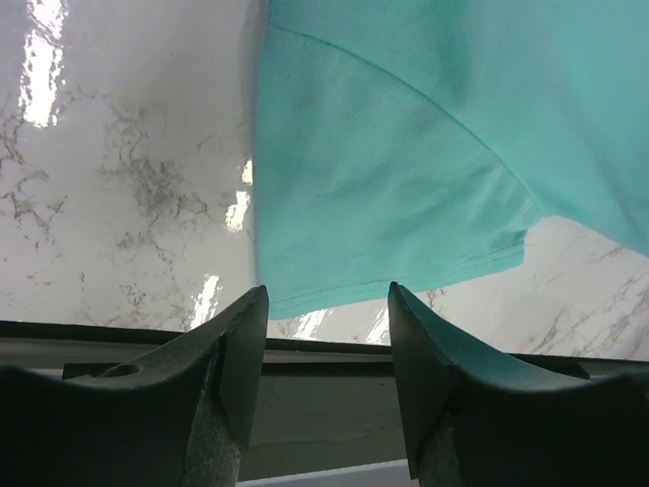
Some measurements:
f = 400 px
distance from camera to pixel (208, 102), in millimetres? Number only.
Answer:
141
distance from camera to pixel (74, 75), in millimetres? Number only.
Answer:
123
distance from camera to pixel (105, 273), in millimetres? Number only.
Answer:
166
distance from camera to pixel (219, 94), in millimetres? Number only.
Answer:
141
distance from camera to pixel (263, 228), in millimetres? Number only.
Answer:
179
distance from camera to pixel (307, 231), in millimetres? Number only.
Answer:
187
